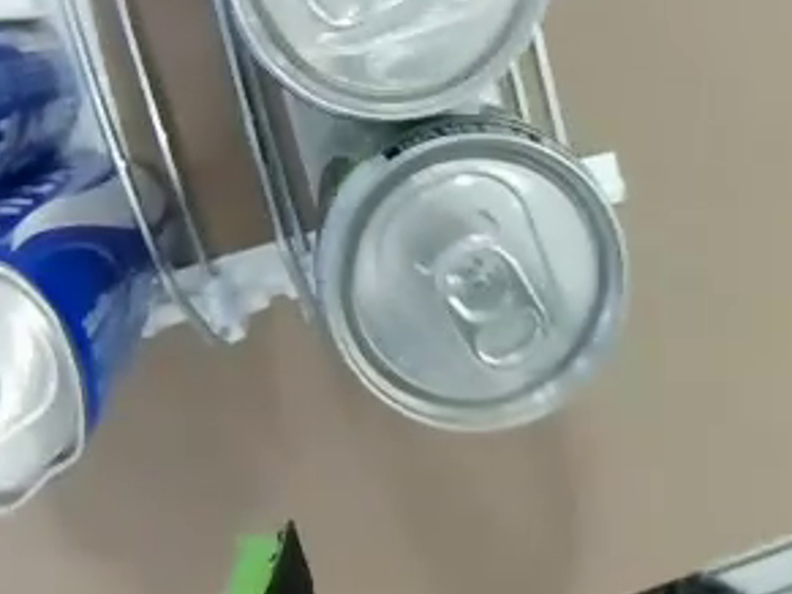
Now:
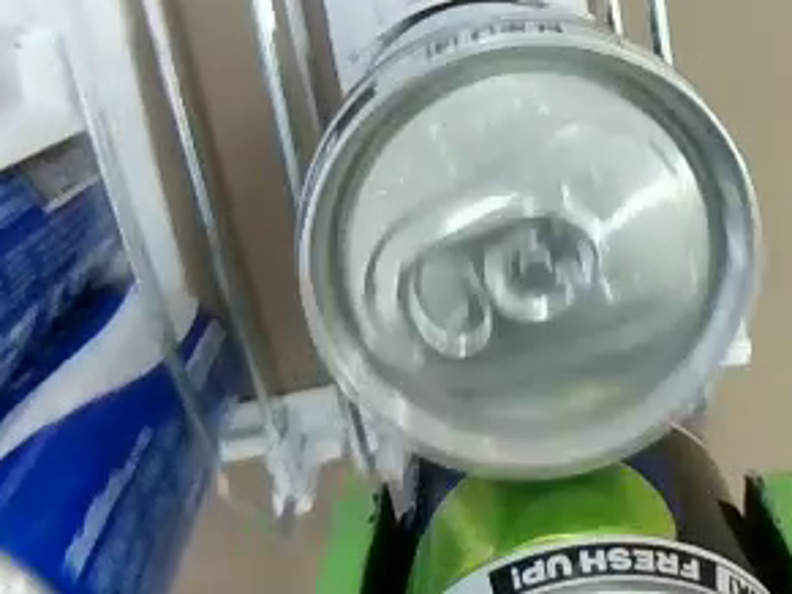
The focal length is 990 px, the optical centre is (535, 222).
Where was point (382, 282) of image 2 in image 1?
out of view
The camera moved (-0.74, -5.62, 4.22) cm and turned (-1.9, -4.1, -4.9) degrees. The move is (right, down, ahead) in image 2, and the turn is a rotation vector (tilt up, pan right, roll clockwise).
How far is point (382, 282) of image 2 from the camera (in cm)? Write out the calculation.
Same point in image 1: out of view, so can't triangulate
Depth ≈ 11.5 cm
